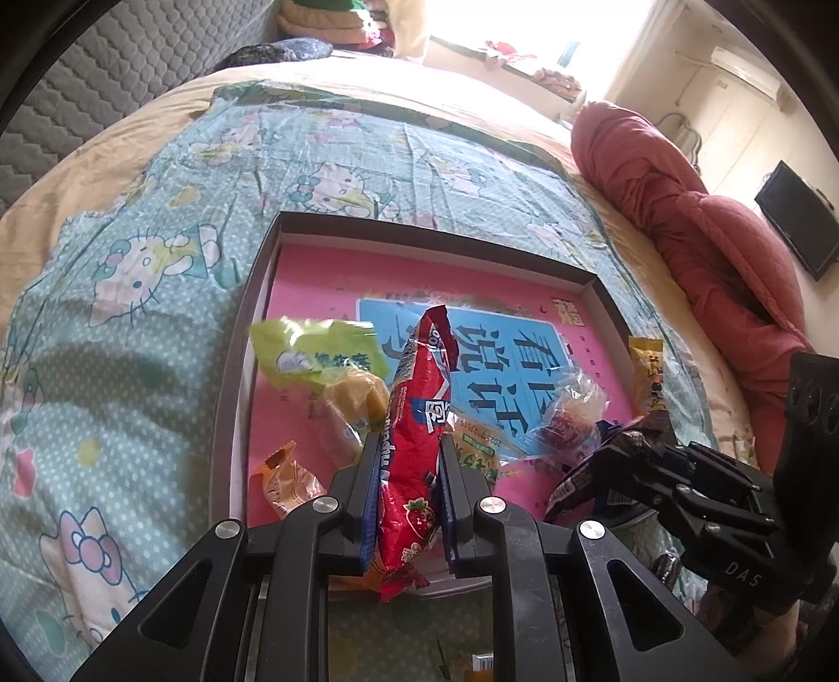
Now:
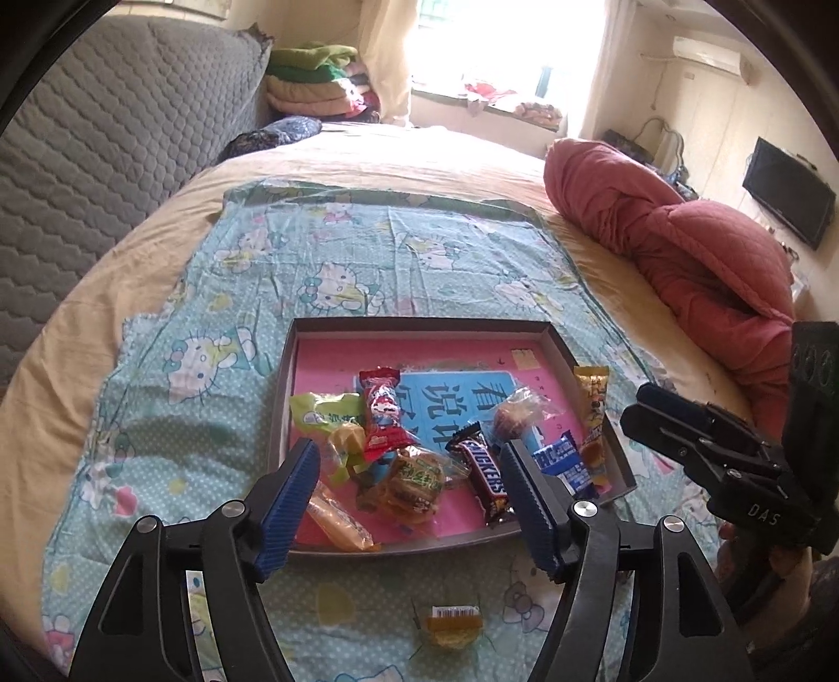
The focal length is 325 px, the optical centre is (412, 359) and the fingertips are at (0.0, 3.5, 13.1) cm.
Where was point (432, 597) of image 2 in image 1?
[464, 635]
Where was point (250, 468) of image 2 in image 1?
[190, 429]
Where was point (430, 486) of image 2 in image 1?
[485, 475]
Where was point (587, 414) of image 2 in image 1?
[644, 397]
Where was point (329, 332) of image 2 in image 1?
[326, 237]
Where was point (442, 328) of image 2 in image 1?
[474, 254]
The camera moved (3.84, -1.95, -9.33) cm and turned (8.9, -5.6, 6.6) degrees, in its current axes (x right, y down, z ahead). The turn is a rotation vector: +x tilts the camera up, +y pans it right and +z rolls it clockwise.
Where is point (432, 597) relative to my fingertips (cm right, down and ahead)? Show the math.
Same point in image 1: (464, 635)
Lens distortion: too large to triangulate
Depth ~ 18.3 cm
Right of the camera ~ 1.4 cm
Down from the camera ~ 16.7 cm
From the fingertips = (right, down, depth) - fingertips = (1.4, 16.7, 18.3) - (0.0, 3.5, 13.1) = (1.4, 13.2, 5.2) cm
Between the fingers? no
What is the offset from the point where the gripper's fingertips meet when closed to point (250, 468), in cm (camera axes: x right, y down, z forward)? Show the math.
Same point in image 1: (190, 429)
Lens distortion: too large to triangulate
Depth ~ 22.9 cm
Right of the camera ~ -13.2 cm
Down from the camera ~ 8.8 cm
From the fingertips = (right, down, depth) - fingertips = (-13.2, 8.8, 22.9) - (0.0, 3.5, 13.1) = (-13.2, 5.3, 9.8) cm
Between the fingers? no
